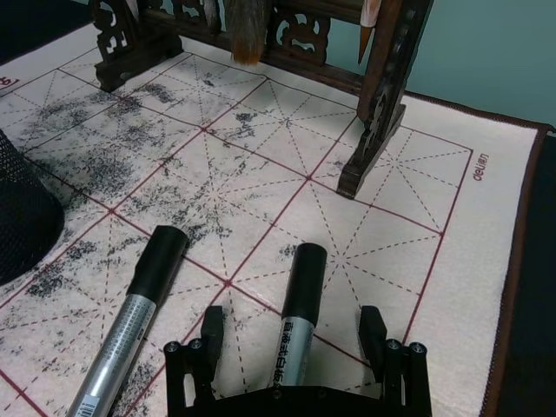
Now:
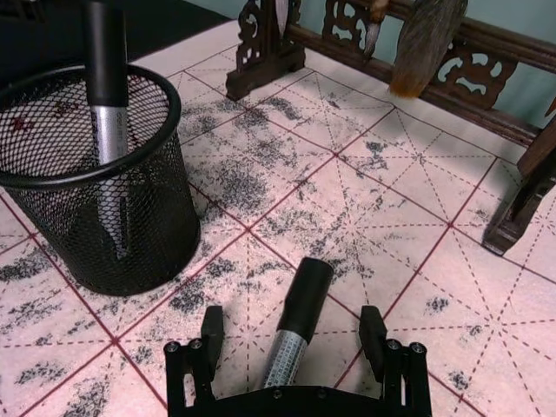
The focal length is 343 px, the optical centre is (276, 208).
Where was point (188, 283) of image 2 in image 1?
[47, 270]
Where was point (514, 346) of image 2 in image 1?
[355, 274]
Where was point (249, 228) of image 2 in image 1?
[113, 210]
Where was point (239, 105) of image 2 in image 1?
[113, 96]
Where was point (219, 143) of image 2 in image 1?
[87, 134]
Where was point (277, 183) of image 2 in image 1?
[142, 164]
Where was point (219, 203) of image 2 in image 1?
[84, 191]
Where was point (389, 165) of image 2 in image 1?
[256, 132]
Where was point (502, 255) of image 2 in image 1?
[353, 198]
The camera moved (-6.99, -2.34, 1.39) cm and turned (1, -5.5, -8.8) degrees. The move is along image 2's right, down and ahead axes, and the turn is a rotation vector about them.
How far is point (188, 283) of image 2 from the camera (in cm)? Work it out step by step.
Match in image 1: (47, 270)
Lens distortion: small
With the camera's turn undone = (47, 270) rotated by (-1, 5.5, 8.8) degrees = (85, 241)
Parallax in x = 85 - 188 = -103 px
Pixels from centre = 85 - 276 = -191 px
Depth = (focal length * move right - pixels from centre * move ahead) / parallax = (343 * (-6.99) - (-191) * 1.39) / (-103) = (-2397.57 - (-265.49)) / (-103) = -2132.08 / (-103) = 20.7 cm
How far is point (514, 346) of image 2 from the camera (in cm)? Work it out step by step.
Match in image 1: (355, 274)
Lens distortion: small
With the camera's turn undone = (355, 274) rotated by (-1, 5.5, 8.8) degrees = (379, 296)
Parallax in x = 379 - 514 = -135 px
Pixels from centre = 379 - 276 = 103 px
Depth = (focal length * move right - pixels from centre * move ahead) / parallax = (343 * (-6.99) - 103 * 1.39) / (-135) = (-2397.57 - 143.17) / (-135) = -2540.74 / (-135) = 18.8 cm
